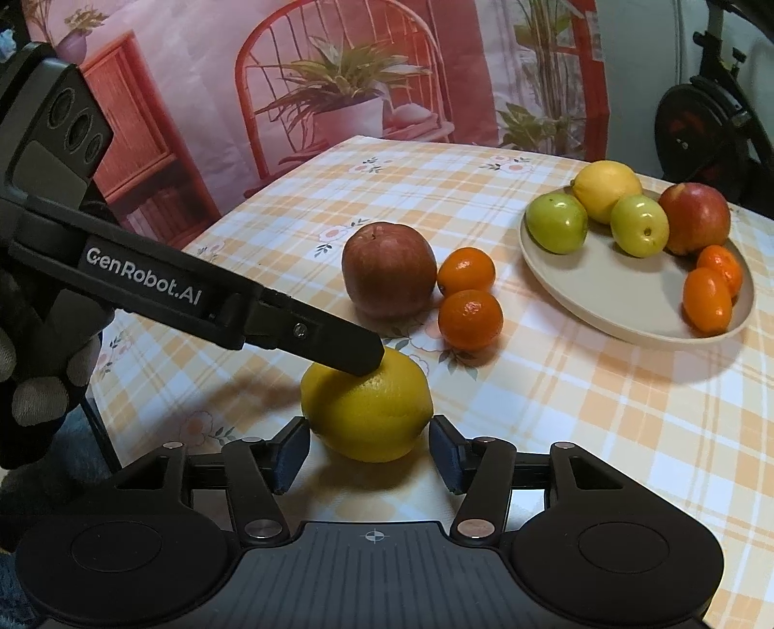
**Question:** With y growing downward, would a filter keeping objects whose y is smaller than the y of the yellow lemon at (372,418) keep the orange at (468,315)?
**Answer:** yes

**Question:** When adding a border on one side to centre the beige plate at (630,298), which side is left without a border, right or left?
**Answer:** left

